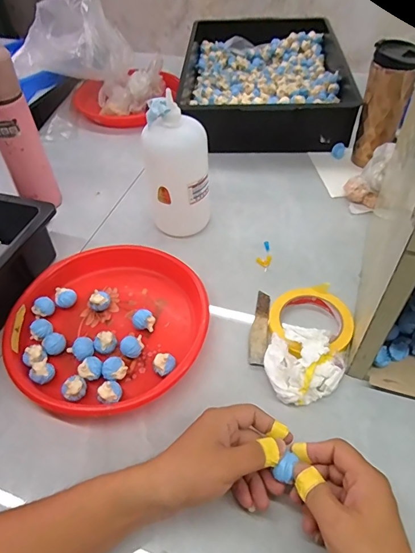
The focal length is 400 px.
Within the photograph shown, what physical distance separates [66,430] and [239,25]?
104.3cm

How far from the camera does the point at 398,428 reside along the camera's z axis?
43.5cm

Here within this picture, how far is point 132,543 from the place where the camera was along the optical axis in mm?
378

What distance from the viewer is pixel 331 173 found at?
0.748m

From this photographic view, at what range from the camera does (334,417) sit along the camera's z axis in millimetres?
448

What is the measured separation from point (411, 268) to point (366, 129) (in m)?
0.455

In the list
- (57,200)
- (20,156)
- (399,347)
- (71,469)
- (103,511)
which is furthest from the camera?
(57,200)

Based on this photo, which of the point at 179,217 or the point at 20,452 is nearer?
the point at 20,452

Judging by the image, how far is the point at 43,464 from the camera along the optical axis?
43.3 centimetres

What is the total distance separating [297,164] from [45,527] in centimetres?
69.2

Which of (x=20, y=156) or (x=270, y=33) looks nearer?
(x=20, y=156)

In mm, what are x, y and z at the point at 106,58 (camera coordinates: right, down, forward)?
(-210, -455, 841)

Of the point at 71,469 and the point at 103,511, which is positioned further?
the point at 71,469

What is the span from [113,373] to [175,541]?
183 millimetres

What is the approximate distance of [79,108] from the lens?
0.931 metres

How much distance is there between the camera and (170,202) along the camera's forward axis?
602 millimetres

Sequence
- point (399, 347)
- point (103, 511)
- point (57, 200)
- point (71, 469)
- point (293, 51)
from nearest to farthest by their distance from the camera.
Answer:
point (103, 511) → point (71, 469) → point (399, 347) → point (57, 200) → point (293, 51)

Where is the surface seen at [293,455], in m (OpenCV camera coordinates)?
(0.079, 0.165, 0.373)

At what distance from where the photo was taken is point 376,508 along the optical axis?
1.033 feet

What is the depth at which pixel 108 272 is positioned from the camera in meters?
0.589

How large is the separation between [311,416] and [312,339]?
0.283 feet

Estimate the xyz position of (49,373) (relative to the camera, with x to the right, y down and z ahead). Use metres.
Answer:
(-0.187, 0.115, 0.477)

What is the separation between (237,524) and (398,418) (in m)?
0.207
